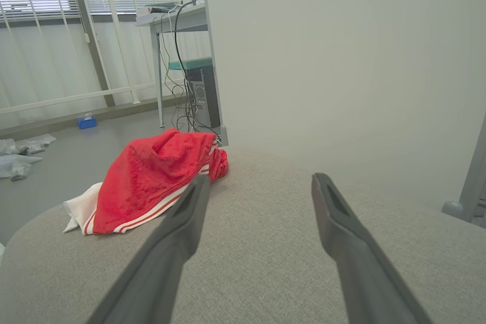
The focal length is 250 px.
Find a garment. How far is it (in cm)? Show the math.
Position in the image: (154, 182)
Opposite edges: (96, 208), (215, 136)
Span in the image = sqrt((215 - 96)^2 + (208 - 136)^2) = 139 px
True span ≈ 19.1 cm
Depth = focal length * true span / span in the image = 250 * 19.1 / 139 = 34.4 cm
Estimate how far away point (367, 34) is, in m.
0.571
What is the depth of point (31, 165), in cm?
139.4
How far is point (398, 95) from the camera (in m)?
0.561
